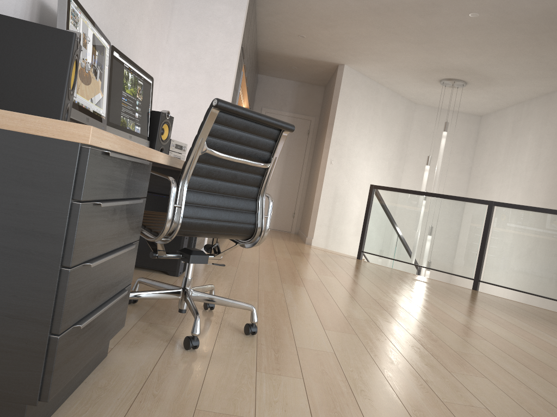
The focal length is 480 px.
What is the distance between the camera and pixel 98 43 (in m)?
2.23

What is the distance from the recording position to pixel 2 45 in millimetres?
1520

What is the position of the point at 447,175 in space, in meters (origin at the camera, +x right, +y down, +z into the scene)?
(3.08, -0.61, 8.78)

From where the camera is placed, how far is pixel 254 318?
2.21m

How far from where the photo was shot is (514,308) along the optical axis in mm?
4527

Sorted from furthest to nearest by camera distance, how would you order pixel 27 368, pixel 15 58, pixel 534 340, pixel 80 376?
pixel 534 340, pixel 15 58, pixel 80 376, pixel 27 368

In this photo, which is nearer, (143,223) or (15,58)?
(15,58)

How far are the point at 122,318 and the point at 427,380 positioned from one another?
1286 mm

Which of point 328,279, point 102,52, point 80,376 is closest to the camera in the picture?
point 80,376

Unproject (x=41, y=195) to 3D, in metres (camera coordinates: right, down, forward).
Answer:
(-0.52, -0.03, 1.07)

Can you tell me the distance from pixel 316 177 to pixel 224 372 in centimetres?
578

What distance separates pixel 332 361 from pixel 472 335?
4.61 ft

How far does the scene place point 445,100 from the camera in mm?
8103

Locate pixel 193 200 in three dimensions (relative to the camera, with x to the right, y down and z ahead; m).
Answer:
(-0.35, -0.03, 1.98)

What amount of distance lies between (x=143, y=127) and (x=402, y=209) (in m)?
3.84

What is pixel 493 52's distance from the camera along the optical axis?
555cm

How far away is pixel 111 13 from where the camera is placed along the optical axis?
2669 millimetres

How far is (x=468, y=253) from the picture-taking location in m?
5.42

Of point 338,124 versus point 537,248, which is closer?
point 537,248

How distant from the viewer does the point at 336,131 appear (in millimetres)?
7139

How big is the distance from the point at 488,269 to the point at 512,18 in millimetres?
2560

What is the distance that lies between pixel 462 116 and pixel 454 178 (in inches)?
44.9

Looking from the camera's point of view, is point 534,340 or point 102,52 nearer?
point 102,52
